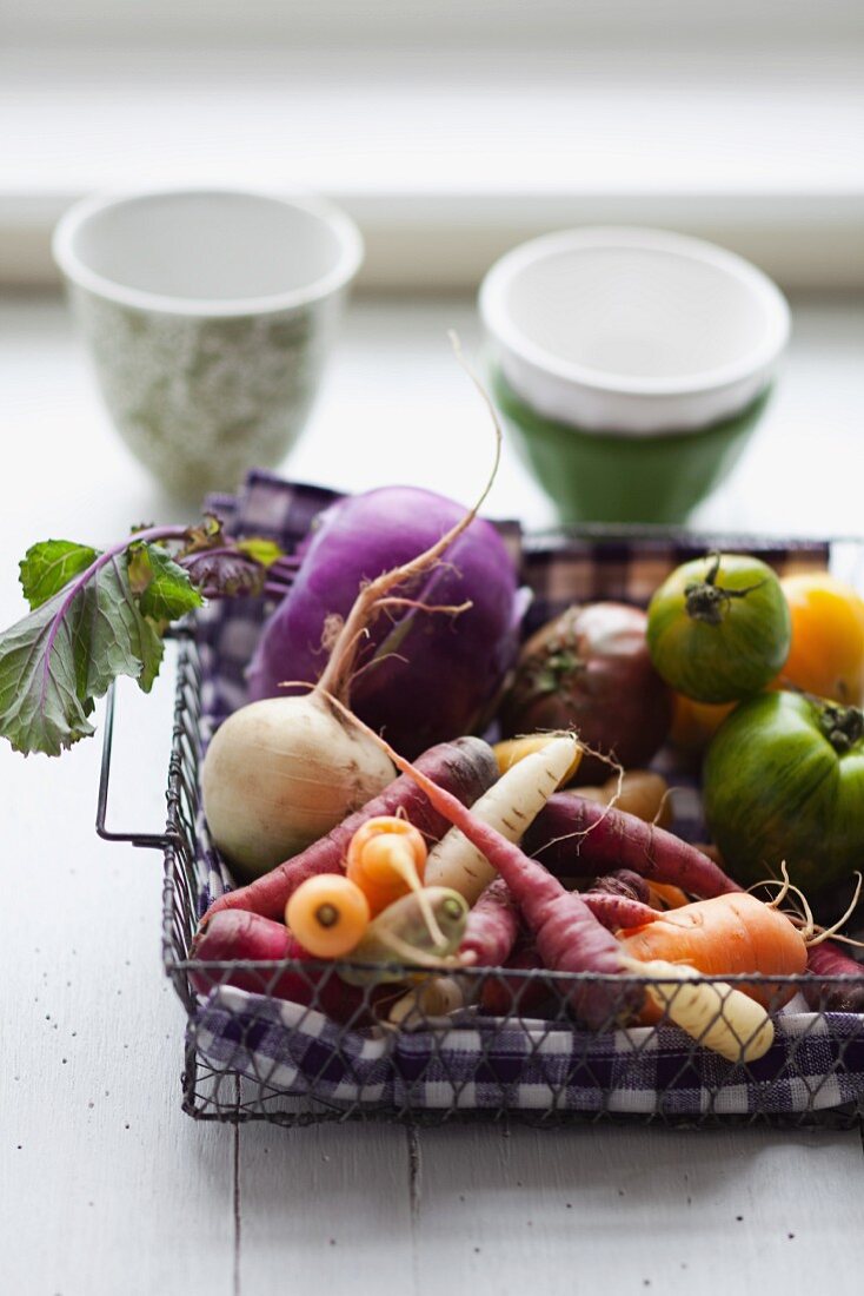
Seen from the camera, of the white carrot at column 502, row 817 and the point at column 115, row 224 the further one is the point at column 115, row 224.
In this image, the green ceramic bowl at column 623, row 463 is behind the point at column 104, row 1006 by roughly 15.0 cm.
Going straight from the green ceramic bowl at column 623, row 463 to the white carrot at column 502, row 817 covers 21.7 cm.
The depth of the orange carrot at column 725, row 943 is 62.7 cm.
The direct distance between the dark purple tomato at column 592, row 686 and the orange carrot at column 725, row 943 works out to 11.1 cm.
